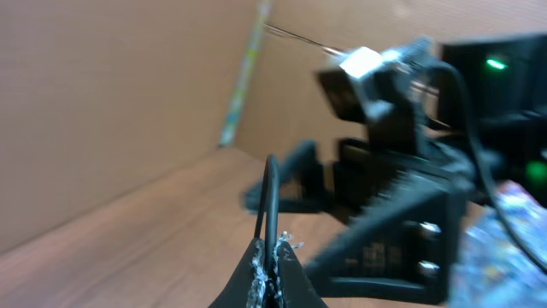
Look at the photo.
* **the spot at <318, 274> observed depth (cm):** 12.7
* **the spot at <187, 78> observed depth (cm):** 69.2
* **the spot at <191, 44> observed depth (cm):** 65.1
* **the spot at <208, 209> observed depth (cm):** 72.6
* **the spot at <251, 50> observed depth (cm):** 89.5
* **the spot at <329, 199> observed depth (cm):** 24.2
